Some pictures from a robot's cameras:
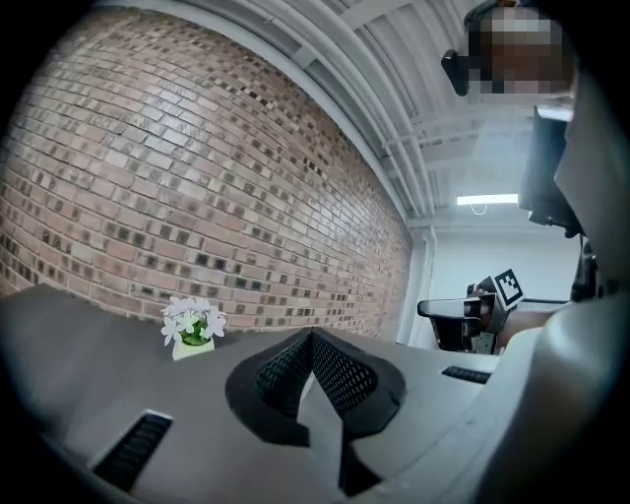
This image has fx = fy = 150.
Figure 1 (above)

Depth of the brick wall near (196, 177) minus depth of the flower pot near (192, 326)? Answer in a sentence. The offset in depth of the brick wall near (196, 177) relative to the flower pot near (192, 326) is 18.5 centimeters.
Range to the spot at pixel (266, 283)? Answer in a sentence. Relative to the camera, the spot at pixel (266, 283) sits at a depth of 71.5 centimeters.
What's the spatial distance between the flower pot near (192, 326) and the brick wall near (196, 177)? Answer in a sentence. Measured in 3D, the distance from the flower pot near (192, 326) to the brick wall near (196, 177) is 54.6 centimeters.
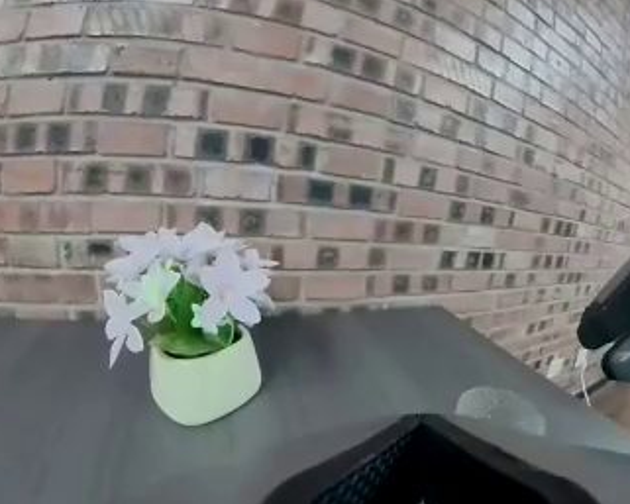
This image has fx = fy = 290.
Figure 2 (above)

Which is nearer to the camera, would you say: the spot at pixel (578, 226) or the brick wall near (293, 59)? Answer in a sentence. Of the spot at pixel (578, 226) and the brick wall near (293, 59), nearest the camera position is the brick wall near (293, 59).
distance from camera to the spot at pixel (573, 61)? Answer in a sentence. The distance between the camera and the spot at pixel (573, 61) comes out to 56.7 centimeters.
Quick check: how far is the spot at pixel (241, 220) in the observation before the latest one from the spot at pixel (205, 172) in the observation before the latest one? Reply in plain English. Straight-line distance, the spot at pixel (241, 220) in the observation before the latest one to the spot at pixel (205, 172) in the observation before the latest one: 25.8 centimeters.
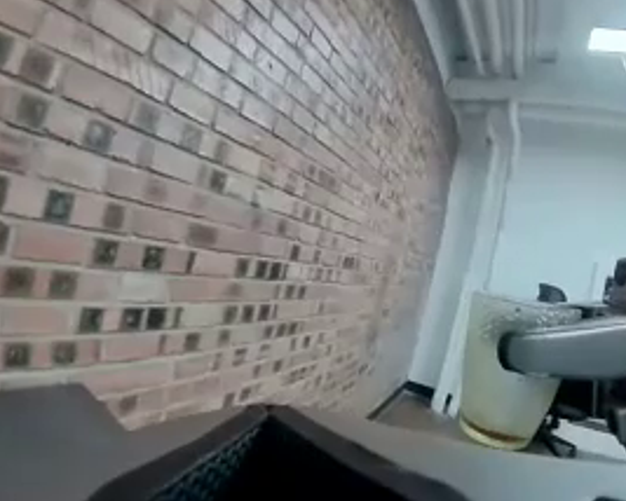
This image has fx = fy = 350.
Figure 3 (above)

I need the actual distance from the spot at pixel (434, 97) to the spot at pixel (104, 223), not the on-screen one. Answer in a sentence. The direct distance between the spot at pixel (434, 97) and the spot at pixel (104, 223) works out to 216.0 centimeters.
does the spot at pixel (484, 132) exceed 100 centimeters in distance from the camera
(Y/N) Y.
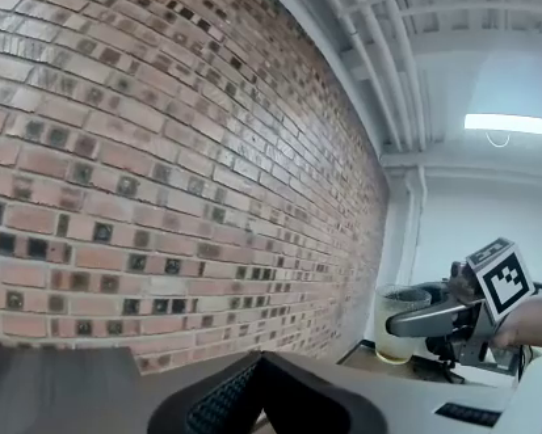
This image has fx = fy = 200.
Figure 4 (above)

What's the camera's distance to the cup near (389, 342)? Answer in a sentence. The distance between the camera and the cup near (389, 342) comes out to 19.8 centimeters.
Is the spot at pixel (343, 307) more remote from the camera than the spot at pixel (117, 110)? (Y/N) Y.
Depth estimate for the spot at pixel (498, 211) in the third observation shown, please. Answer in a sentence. The spot at pixel (498, 211) in the third observation shown lies at roughly 267.5 centimeters from the camera.
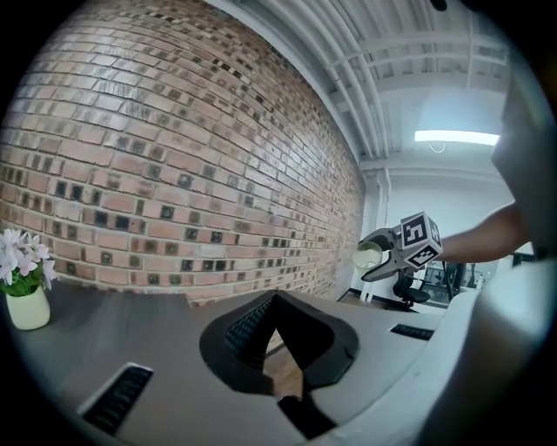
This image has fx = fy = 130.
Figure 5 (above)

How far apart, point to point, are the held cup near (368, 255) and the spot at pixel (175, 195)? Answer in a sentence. The real-world distance between the held cup near (368, 255) and the spot at pixel (175, 195) is approximately 61.2 centimeters.
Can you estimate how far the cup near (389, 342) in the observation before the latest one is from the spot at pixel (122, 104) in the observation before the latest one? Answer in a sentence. A straight line from the spot at pixel (122, 104) in the observation before the latest one to the cup near (389, 342) in the observation before the latest one would be 70.7 centimeters long.
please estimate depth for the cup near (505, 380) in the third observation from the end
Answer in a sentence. Measured from the camera, the cup near (505, 380) in the third observation from the end is 19.8 centimeters away.
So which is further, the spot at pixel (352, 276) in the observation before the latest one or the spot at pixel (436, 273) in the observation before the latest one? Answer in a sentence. Comparing how far the spot at pixel (352, 276) in the observation before the latest one and the spot at pixel (436, 273) in the observation before the latest one are from the camera, the farther is the spot at pixel (436, 273) in the observation before the latest one.
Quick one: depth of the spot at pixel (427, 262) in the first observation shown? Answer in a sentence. The camera is separated from the spot at pixel (427, 262) in the first observation shown by 250.6 centimeters.
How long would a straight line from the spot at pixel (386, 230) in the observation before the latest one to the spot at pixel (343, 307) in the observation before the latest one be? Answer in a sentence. A string stretched from the spot at pixel (386, 230) in the observation before the latest one to the spot at pixel (343, 307) in the observation before the latest one would measure 167.8 centimeters.
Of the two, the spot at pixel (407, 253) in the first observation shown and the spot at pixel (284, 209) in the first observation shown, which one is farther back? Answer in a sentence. Looking at the spot at pixel (407, 253) in the first observation shown and the spot at pixel (284, 209) in the first observation shown, the one further back is the spot at pixel (407, 253) in the first observation shown.
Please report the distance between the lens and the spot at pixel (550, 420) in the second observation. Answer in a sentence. The depth of the spot at pixel (550, 420) in the second observation is 26.8 centimeters.
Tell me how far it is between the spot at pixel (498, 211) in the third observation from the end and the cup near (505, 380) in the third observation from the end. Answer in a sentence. In the real scene, the spot at pixel (498, 211) in the third observation from the end and the cup near (505, 380) in the third observation from the end are separated by 285.1 centimeters, point to point.
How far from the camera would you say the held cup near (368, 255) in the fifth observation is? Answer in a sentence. The image puts the held cup near (368, 255) in the fifth observation at a depth of 29.1 centimeters.
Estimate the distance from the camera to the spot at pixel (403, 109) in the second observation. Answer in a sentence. The spot at pixel (403, 109) in the second observation sits 53.1 centimeters from the camera.
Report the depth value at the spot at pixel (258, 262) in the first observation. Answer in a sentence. From where the picture was taken, the spot at pixel (258, 262) in the first observation is about 68.3 centimeters away.
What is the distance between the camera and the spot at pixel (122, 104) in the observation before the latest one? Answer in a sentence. From where the picture was taken, the spot at pixel (122, 104) in the observation before the latest one is about 39.7 centimeters away.
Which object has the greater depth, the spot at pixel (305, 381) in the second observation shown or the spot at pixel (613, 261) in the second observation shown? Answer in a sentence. Comparing the spot at pixel (305, 381) in the second observation shown with the spot at pixel (613, 261) in the second observation shown, the object at greater depth is the spot at pixel (613, 261) in the second observation shown.
